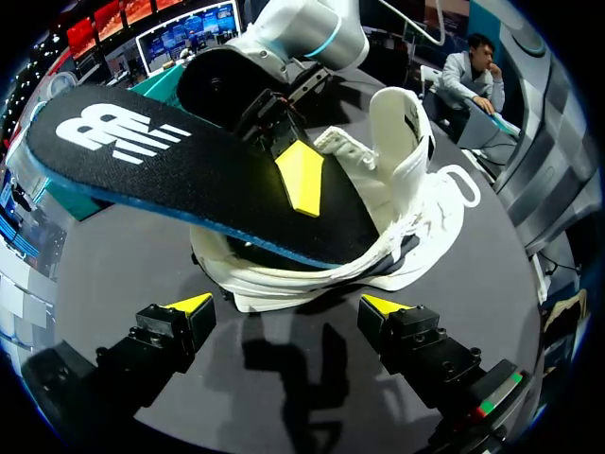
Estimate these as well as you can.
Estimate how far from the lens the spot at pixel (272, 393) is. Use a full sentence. The range from the camera to the spot at pixel (272, 393) is 13.8 cm.
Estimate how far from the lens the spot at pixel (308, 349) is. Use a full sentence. The range from the camera to the spot at pixel (308, 349) is 16.2 cm.
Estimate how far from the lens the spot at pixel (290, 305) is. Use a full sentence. The range from the camera to the spot at pixel (290, 305) is 17.7 cm.
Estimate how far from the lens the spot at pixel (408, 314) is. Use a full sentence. The range from the camera to the spot at pixel (408, 314) is 6.6 cm.
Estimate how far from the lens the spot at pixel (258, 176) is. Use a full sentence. The range from the camera to the spot at pixel (258, 176) is 9.4 cm.
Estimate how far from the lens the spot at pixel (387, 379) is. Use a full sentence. The range from the camera to the spot at pixel (387, 379) is 13.7 cm.
